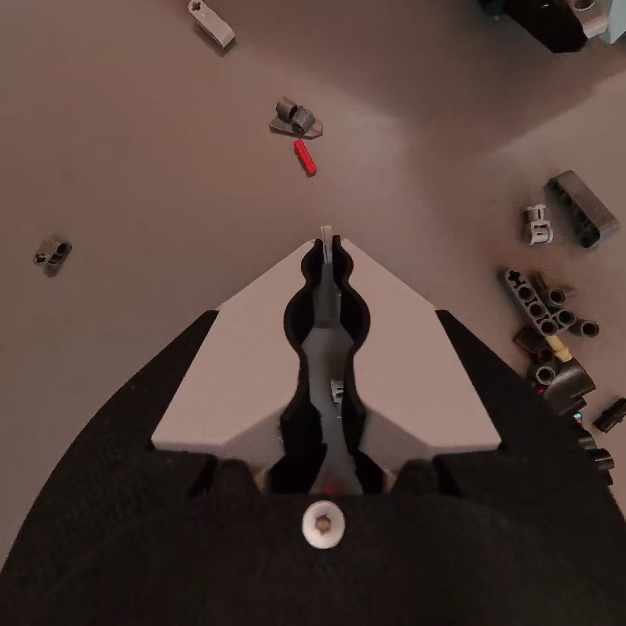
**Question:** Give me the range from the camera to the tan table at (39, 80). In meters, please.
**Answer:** 0.173 m.

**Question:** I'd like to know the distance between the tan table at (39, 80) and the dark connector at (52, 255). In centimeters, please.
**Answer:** 9.0 cm.

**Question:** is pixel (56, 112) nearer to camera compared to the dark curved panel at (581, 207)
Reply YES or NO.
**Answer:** NO.

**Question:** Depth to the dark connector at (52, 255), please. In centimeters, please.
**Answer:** 16.8 cm.

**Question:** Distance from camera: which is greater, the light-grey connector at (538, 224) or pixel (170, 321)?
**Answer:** Pixel (170, 321).

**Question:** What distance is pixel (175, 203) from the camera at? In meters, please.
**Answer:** 0.167 m.

